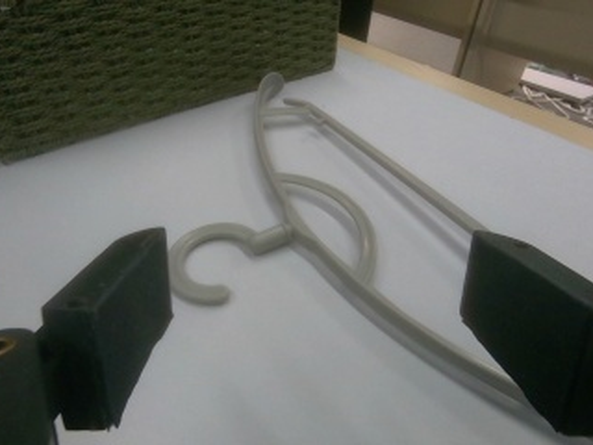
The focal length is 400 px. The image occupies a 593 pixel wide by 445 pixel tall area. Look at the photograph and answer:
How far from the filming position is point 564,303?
71 mm

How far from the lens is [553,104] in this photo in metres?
1.98

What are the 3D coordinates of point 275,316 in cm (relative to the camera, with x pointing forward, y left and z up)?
(22.5, 1.2, -5.2)

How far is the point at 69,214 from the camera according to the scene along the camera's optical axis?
0.28m

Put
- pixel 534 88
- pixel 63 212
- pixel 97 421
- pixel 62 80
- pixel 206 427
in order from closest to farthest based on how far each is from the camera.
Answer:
pixel 97 421, pixel 206 427, pixel 63 212, pixel 62 80, pixel 534 88

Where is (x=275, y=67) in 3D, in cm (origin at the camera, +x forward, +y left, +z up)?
(44.6, 2.4, 17.2)

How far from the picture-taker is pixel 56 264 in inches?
9.73

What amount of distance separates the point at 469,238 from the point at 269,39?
29.0 cm

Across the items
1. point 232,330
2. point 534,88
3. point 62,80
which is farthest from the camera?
point 534,88

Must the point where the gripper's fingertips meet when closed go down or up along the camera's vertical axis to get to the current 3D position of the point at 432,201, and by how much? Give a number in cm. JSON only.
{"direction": "up", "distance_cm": 2.2}

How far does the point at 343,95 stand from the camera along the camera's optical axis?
0.45m

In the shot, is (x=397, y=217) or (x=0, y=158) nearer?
(x=397, y=217)

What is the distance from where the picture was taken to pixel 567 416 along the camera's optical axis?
72mm

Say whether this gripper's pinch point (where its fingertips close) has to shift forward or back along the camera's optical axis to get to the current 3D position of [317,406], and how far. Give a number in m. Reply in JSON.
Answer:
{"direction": "forward", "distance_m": 0.076}

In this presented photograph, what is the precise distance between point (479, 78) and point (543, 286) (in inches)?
79.34

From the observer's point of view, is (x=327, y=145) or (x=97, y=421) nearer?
(x=97, y=421)

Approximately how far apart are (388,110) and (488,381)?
29.7cm

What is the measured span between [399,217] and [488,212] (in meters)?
0.07

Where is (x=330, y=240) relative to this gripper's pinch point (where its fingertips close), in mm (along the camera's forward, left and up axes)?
(160, -19, -5)

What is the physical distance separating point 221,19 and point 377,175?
8.32 inches

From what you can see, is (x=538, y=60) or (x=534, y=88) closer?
(x=538, y=60)

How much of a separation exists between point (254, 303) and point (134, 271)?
0.520ft

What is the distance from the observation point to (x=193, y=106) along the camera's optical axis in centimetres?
40.8

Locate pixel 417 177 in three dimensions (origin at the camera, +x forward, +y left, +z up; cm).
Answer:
(33.4, -9.9, 3.7)

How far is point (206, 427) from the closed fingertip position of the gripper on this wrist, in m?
0.12

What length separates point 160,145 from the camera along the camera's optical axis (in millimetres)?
355

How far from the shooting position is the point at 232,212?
291 mm
